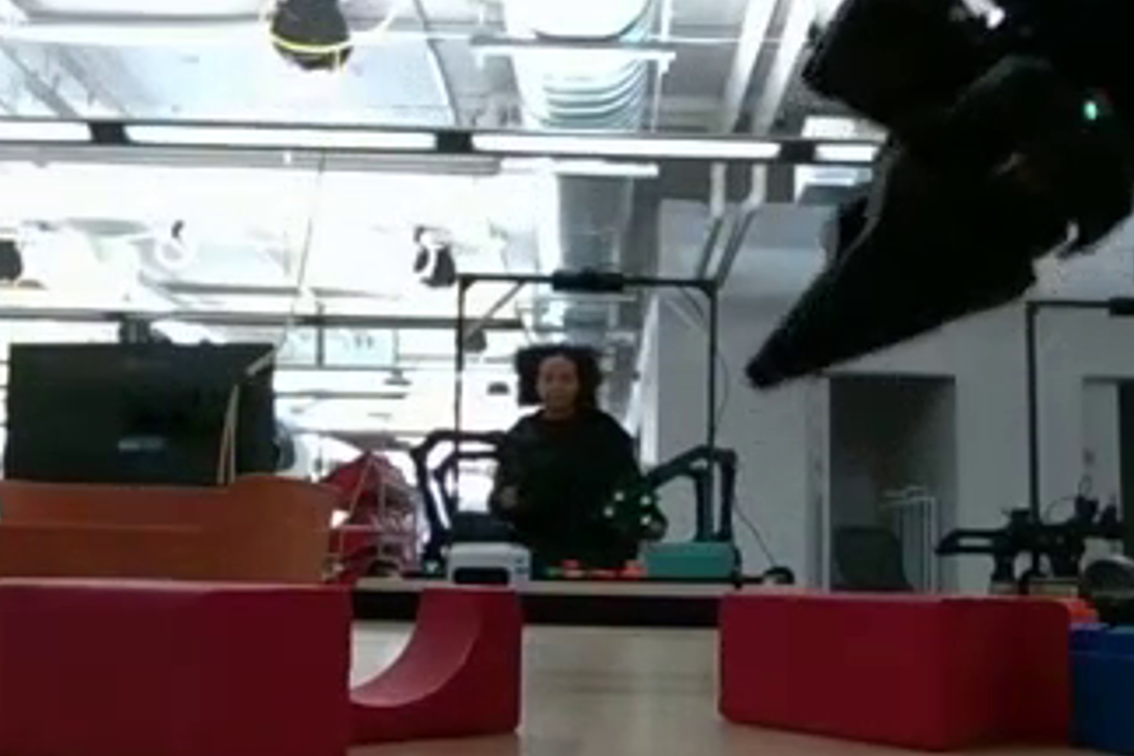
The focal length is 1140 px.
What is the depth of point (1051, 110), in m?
0.307
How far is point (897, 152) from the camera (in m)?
0.349
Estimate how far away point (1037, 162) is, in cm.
30.6
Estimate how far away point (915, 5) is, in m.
0.360
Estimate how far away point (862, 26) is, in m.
0.378
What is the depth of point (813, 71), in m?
0.416
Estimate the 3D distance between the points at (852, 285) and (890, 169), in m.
0.037
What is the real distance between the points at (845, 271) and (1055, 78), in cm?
8.5
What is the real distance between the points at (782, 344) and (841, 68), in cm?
10.7
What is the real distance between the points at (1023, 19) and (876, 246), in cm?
13.8
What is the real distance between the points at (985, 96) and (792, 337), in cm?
9.7
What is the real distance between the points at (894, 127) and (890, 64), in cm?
4.3
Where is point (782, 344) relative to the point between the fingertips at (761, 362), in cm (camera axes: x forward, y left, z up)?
-2.1, -0.4, 0.4
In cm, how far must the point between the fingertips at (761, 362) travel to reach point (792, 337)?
2.4
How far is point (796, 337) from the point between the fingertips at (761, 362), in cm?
2.5
